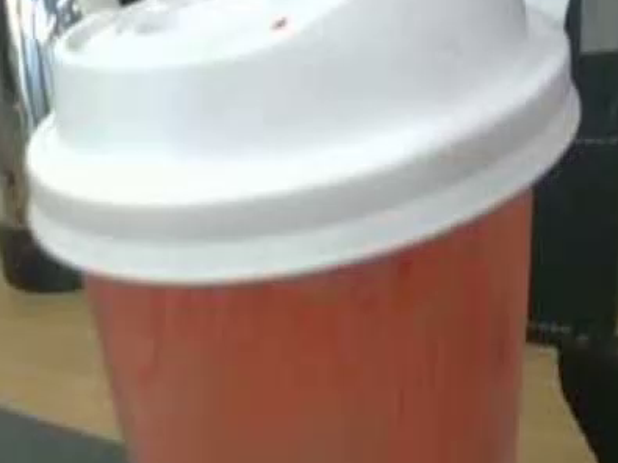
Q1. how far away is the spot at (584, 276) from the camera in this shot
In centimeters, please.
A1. 41.9 cm.

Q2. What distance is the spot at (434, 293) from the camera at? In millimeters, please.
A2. 103 mm.

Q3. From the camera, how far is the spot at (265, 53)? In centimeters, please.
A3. 9.7 cm.

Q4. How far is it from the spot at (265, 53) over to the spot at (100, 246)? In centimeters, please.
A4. 3.0 cm.

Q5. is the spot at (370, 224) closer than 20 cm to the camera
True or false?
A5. True.

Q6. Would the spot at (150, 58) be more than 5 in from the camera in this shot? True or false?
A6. False.

